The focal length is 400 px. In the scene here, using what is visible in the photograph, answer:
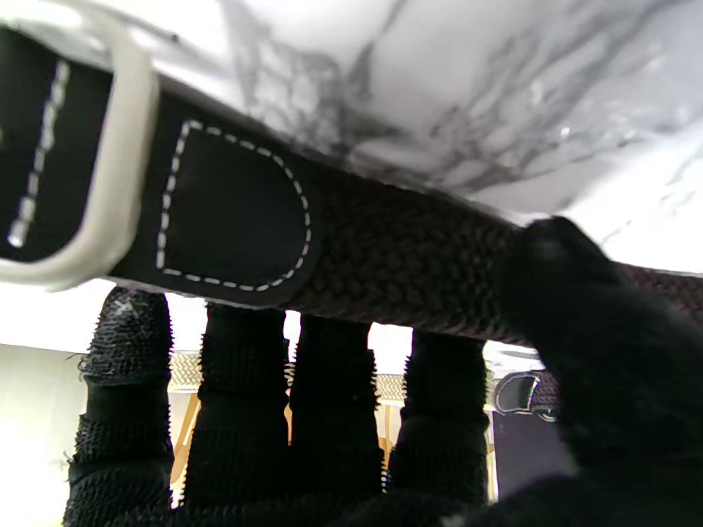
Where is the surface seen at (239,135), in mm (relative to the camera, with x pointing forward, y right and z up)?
(75, -21, 24)

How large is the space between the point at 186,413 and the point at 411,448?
51.3 centimetres

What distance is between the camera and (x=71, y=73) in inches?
2.30

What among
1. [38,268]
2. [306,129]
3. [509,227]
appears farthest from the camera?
[509,227]

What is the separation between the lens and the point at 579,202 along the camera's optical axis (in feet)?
0.34

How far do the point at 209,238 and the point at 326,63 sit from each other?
0.04m

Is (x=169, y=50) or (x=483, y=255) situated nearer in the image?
(x=169, y=50)

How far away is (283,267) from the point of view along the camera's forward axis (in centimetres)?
7.7

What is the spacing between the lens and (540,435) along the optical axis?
0.45 meters

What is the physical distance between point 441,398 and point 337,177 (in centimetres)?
6.3

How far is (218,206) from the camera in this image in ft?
0.23

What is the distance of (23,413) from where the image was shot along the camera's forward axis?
41.3 centimetres

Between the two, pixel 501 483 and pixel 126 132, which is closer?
pixel 126 132

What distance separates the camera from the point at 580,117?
76mm

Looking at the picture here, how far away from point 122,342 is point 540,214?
112 millimetres

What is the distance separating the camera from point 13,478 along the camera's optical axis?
1.260 feet

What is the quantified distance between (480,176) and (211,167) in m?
0.06

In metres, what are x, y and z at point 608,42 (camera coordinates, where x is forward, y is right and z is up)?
(0.061, 0.037, 0.032)

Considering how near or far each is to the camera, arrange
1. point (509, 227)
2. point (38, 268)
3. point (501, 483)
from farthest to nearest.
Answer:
1. point (501, 483)
2. point (509, 227)
3. point (38, 268)

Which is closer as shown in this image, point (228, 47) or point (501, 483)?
point (228, 47)

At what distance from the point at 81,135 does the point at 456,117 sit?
0.06m

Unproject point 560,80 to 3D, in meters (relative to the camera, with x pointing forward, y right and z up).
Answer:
(0.068, 0.033, 0.029)

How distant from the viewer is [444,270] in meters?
0.09
